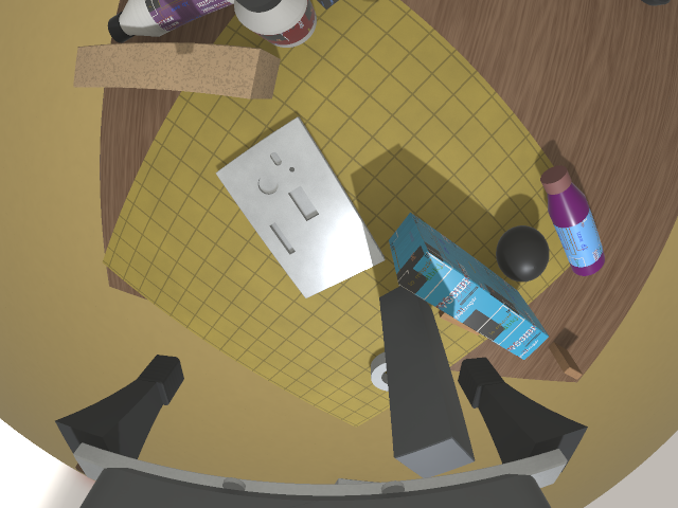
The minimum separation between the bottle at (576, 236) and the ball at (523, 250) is 1.9 centimeters.
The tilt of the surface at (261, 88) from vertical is 0°.
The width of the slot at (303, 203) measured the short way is 1.4 centimeters.
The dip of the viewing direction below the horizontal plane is 63°.
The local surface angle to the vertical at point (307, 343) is 90°.
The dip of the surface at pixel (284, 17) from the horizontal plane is 60°.
